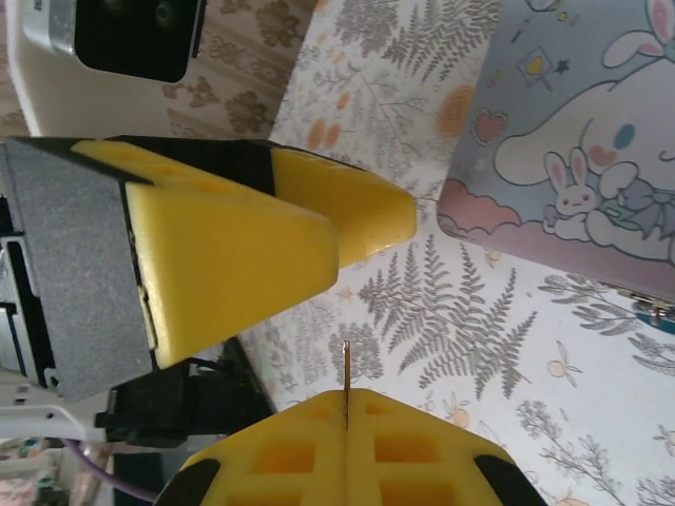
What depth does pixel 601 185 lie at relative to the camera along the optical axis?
13.4 cm

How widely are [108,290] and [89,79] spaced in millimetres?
89

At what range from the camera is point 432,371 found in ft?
0.882

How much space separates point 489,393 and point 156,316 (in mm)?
208

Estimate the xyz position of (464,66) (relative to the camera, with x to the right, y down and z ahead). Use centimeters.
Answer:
(9.2, -13.8, 30.3)

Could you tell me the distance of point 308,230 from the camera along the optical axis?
3.22 inches

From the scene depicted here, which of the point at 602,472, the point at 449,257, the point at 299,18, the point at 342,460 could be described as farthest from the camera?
the point at 299,18

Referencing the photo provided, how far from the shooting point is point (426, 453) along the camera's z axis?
0.071 meters

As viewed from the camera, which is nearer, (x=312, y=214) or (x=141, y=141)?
(x=312, y=214)

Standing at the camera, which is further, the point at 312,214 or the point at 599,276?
the point at 599,276

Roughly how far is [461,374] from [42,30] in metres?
0.250

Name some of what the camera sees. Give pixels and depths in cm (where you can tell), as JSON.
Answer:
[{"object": "pastel-blue box", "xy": [591, 137], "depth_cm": 14.0}, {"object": "key", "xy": [346, 377]}, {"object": "small brownish fitting", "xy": [651, 309]}]

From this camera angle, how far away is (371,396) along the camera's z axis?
86 millimetres

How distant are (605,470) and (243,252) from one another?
19.4 cm

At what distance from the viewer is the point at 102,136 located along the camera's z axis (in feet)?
0.449

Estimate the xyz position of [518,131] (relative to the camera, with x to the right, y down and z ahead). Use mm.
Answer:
(71, -49, 164)

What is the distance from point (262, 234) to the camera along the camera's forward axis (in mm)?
79

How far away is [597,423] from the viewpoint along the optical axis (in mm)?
185
